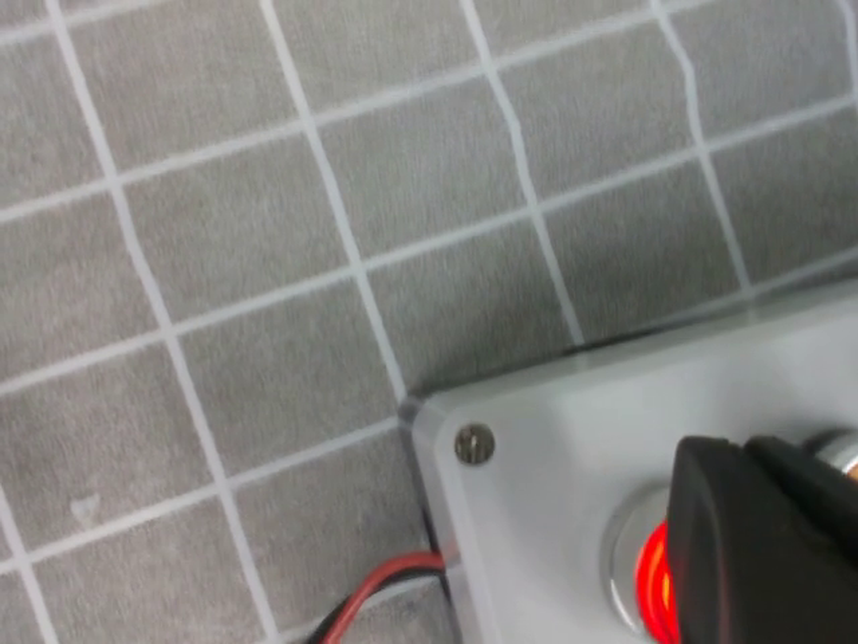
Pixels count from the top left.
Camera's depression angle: 82°
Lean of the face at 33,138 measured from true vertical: 90°
